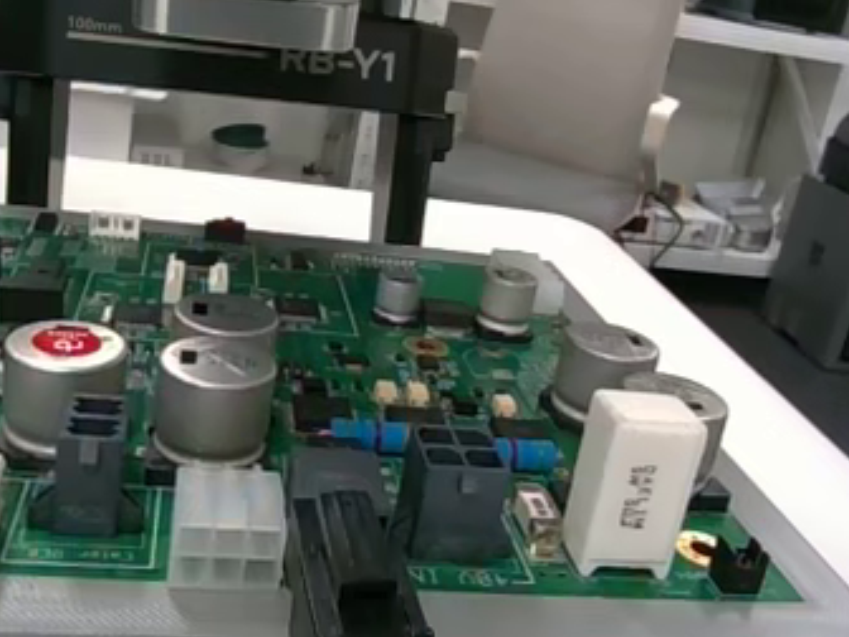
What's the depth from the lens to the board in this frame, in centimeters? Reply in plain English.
Looks like 12.8 centimeters.

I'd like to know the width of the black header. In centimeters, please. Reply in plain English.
It measures about 1.6 centimeters.

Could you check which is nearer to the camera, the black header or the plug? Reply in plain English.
It's the plug.

